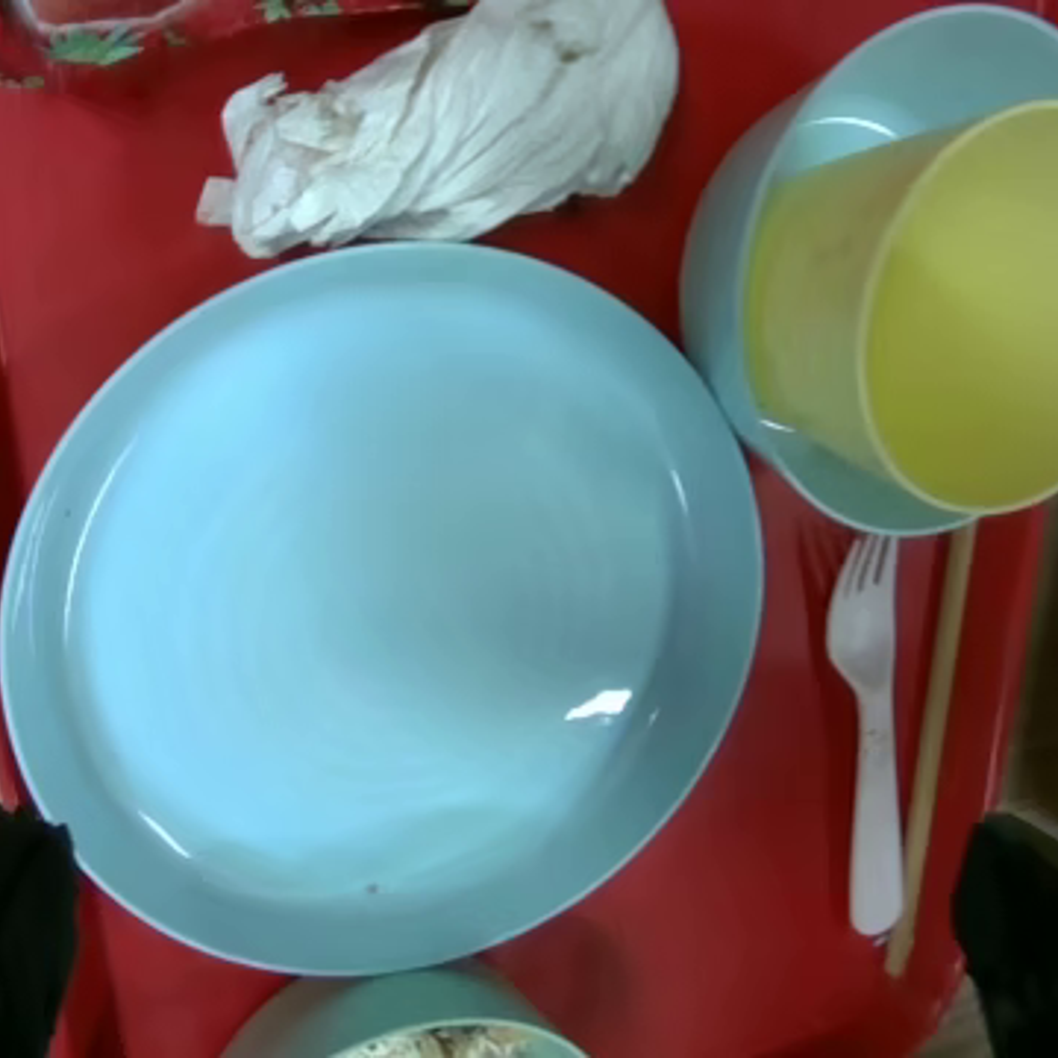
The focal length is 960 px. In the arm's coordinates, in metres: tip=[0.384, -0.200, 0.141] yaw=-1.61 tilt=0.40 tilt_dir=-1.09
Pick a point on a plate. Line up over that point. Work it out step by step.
Plate: pixel (380, 606)
Spot straight below the gripper: (304, 524)
Gap right in the picture ≈ 0.018 m
Gap up in the picture ≈ -0.023 m
Picture right, in the arm's axes = (cos(yaw), sin(yaw)) = (cos(-1.61), sin(-1.61)) = (-0.039, -0.999)
Picture up, in the arm's axes = (-sin(yaw), cos(yaw)) = (0.999, -0.039)
Move = gap right × picture right + gap up × picture up = 0.018 × (-0.039, -0.999) + (-0.023) × (0.999, -0.039) = (-0.024, -0.017) m
Goal = tip + move = (0.384, -0.200) + (-0.024, -0.017) = (0.360, -0.217) m
Length of the move = √((-0.024)² + (-0.017)²) = 0.029 m
Lined up before moving (within 0.02 m)? 0.029 ≥ 0.02, so no
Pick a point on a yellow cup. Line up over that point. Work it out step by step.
Yellow cup: pixel (968, 377)
Spot straight below the gripper: (304, 524)
Gap right in the picture ≈ 0.137 m
Gap up in the picture ≈ 0.036 m
Picture right, in the arm's axes = (cos(yaw), sin(yaw)) = (cos(-1.61), sin(-1.61)) = (-0.039, -0.999)
Picture up, in the arm's axes = (-sin(yaw), cos(yaw)) = (0.999, -0.039)
Move = gap right × picture right + gap up × picture up = 0.137 × (-0.039, -0.999) + 0.036 × (0.999, -0.039) = (0.031, -0.138) m
Goal = tip + move = (0.384, -0.200) + (0.031, -0.138) = (0.415, -0.338) m
Length of the move = √(0.031² + (-0.138)²) = 0.141 m
Lined up before moving (within 0.02 m)? 0.141 ≥ 0.02, so no
